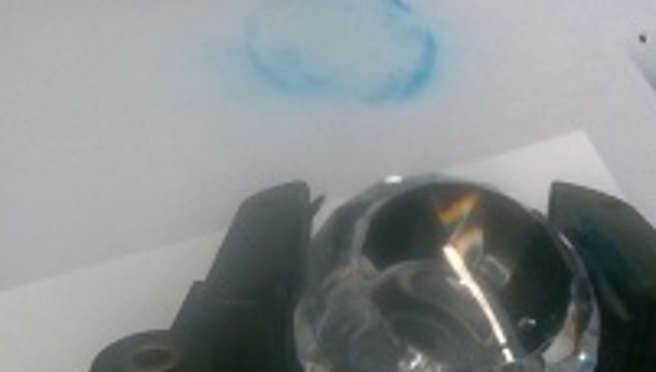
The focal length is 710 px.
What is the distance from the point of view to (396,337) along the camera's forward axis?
8.0 cm

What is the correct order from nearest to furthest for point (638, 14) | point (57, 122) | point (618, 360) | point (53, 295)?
point (618, 360)
point (53, 295)
point (57, 122)
point (638, 14)

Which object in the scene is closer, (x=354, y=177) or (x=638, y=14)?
(x=354, y=177)

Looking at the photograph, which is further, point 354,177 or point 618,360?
point 354,177

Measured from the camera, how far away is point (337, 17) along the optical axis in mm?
189

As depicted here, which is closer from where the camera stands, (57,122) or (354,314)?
(354,314)

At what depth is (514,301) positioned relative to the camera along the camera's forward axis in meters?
0.082

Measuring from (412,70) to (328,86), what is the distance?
0.023 metres

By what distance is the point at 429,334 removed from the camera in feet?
0.261

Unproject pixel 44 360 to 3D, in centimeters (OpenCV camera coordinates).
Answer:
(-5.3, 3.3, 13.4)

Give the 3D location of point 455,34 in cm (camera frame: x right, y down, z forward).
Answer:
(3.4, -4.0, 18.8)

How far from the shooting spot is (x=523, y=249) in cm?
8.5

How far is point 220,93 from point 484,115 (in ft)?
0.211

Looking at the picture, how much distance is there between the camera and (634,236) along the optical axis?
0.281 ft

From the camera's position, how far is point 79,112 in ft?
0.549

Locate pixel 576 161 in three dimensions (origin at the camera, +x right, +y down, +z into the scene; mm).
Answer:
(60, -6, 168)

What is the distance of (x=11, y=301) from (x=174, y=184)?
0.132 ft

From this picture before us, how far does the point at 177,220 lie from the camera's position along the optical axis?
0.502ft

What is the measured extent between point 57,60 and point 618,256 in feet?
0.464

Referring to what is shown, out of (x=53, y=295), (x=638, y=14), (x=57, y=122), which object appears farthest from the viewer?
(x=638, y=14)

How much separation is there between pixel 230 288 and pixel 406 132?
0.099 meters

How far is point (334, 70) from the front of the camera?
179mm

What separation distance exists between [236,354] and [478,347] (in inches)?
1.06
